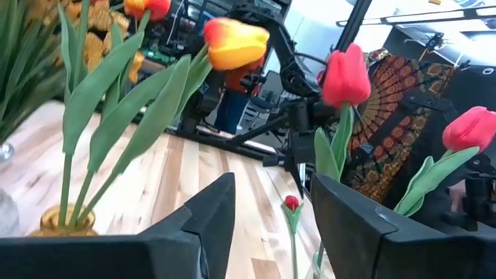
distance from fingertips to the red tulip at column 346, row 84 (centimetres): 10.1
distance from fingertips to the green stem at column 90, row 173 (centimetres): 15.5
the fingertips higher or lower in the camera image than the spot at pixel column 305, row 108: lower
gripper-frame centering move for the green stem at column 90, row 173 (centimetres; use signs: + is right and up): [-13.3, -3.3]
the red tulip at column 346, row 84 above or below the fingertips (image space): above
